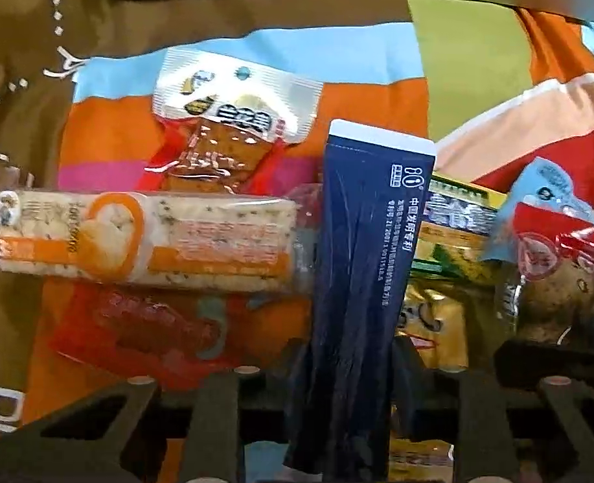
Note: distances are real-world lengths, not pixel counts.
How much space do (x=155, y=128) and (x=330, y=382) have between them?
6.18 inches

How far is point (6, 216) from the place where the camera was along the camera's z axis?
0.568 ft

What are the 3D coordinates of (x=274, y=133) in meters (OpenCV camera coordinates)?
(-0.012, -0.052, 0.233)

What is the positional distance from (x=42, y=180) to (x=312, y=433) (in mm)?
175

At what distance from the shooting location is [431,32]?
263 mm

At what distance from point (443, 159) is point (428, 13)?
0.096 metres

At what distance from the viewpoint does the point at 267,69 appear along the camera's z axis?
0.763ft

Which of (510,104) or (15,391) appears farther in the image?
(510,104)

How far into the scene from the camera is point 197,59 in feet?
0.751

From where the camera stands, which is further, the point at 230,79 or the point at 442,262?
the point at 230,79

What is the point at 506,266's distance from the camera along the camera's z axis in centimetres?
18.9

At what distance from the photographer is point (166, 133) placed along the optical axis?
0.728 ft

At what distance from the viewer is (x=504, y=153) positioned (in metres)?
0.259

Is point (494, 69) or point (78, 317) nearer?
point (78, 317)

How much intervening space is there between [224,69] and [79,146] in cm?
8.4

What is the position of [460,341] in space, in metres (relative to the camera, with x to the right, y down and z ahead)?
(0.069, 0.043, 0.195)

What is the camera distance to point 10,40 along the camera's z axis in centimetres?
21.0
